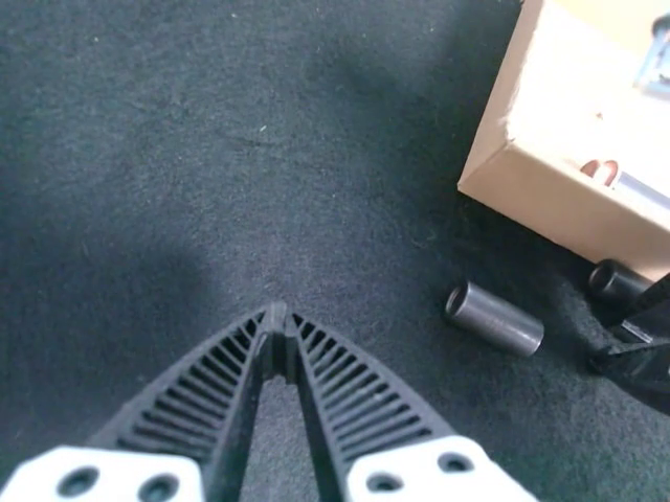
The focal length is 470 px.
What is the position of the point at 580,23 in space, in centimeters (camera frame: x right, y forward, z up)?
(13.3, 24.7, 11.5)

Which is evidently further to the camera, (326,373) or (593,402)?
(593,402)

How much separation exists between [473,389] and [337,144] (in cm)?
10.7

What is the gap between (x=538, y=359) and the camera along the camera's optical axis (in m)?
0.181

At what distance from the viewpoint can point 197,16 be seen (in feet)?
0.655

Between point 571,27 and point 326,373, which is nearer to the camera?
point 326,373

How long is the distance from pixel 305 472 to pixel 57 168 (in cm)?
13.0

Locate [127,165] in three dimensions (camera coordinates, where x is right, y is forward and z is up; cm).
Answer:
(-7.0, 17.0, 2.8)

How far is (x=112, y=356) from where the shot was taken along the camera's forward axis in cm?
14.7

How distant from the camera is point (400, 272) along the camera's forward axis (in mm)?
179

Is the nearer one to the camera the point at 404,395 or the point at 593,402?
the point at 404,395

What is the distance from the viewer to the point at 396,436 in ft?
0.269

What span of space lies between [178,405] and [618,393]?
0.172 metres

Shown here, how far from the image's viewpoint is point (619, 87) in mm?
238

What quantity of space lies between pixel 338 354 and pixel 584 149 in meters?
0.166

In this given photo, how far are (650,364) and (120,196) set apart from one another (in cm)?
18.2

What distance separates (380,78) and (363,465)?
17.6cm

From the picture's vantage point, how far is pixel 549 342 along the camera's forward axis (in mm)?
184

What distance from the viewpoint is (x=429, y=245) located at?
0.186 meters

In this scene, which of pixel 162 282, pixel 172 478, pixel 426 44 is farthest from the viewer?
pixel 426 44

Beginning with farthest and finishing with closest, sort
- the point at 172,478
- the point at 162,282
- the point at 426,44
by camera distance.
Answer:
the point at 426,44 > the point at 162,282 > the point at 172,478

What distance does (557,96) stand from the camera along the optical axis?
0.224m

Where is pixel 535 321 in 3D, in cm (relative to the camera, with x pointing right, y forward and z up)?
(7.5, 16.9, -2.7)
